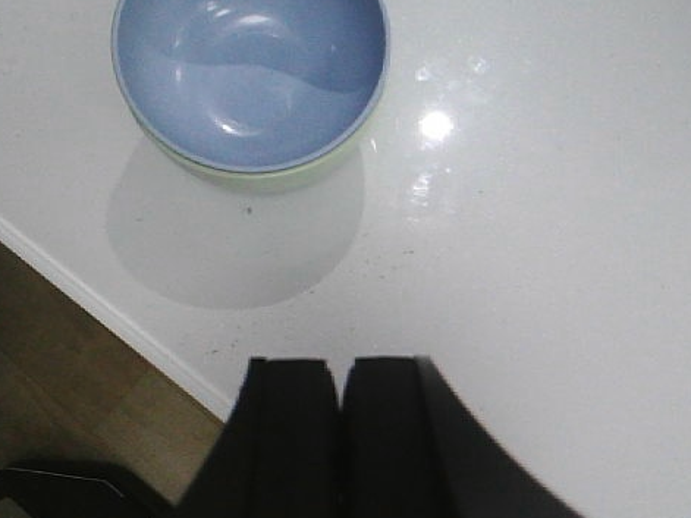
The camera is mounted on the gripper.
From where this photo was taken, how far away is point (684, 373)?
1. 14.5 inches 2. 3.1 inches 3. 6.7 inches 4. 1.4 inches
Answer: 1
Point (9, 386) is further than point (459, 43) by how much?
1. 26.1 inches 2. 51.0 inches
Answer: 1
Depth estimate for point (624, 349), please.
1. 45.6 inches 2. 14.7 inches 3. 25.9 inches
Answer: 2
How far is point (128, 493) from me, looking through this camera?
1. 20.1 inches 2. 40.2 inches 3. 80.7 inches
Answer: 2
